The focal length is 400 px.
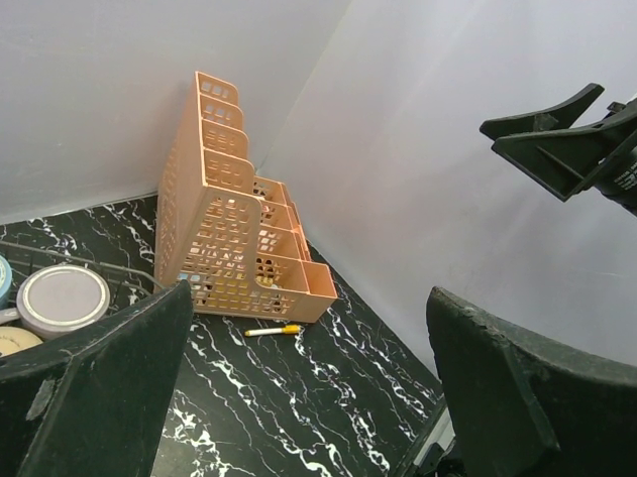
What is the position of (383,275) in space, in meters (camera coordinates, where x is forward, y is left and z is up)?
(0.935, -0.152, -0.088)

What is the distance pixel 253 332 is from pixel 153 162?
398mm

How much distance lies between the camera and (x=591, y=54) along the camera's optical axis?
1.992 ft

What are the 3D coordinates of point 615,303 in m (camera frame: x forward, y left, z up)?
(0.666, -0.500, -0.109)

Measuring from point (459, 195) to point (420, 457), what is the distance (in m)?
0.496

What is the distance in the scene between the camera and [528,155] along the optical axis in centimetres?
35.8

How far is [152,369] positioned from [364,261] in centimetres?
86.0

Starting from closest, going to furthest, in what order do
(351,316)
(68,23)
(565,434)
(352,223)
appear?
(565,434) → (68,23) → (351,316) → (352,223)

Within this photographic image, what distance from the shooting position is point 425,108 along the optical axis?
0.786 metres

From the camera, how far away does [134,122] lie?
0.697m

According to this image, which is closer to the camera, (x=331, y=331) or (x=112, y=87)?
(x=112, y=87)

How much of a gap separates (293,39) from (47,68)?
468 mm

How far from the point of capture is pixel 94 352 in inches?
3.27

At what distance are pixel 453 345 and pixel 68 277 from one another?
53.6 centimetres

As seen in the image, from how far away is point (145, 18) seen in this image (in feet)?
1.927

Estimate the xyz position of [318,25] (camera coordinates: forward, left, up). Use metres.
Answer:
(0.840, 0.000, 0.453)

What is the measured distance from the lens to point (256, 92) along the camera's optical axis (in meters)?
0.868

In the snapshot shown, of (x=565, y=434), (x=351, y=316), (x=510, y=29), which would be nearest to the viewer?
(x=565, y=434)

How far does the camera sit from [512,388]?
85 millimetres

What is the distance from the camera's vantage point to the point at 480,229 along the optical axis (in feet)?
2.537

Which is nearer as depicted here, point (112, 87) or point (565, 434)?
point (565, 434)

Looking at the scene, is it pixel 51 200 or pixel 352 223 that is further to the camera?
pixel 352 223

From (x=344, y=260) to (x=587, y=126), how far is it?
68.6cm
